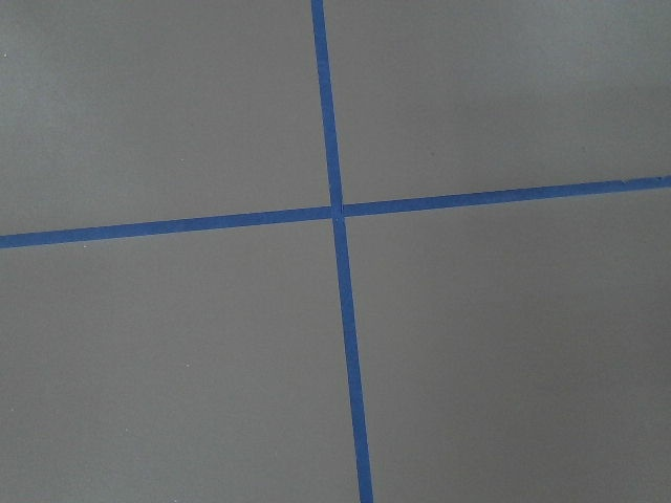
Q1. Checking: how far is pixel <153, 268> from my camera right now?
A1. 15.1 inches.

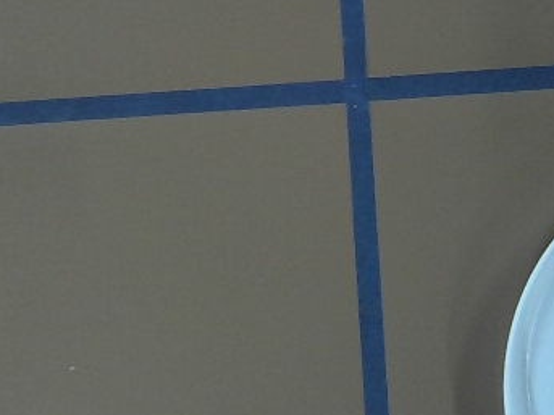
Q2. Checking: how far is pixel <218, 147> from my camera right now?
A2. 12.7 inches.

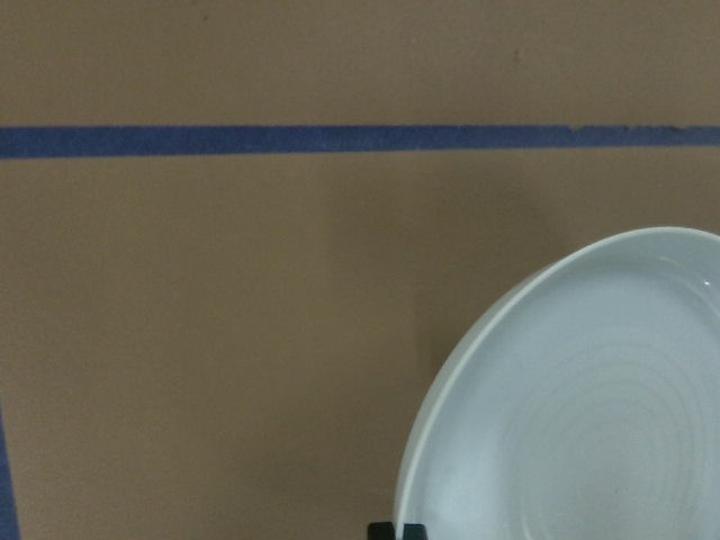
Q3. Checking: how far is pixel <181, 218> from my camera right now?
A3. 7.3 inches.

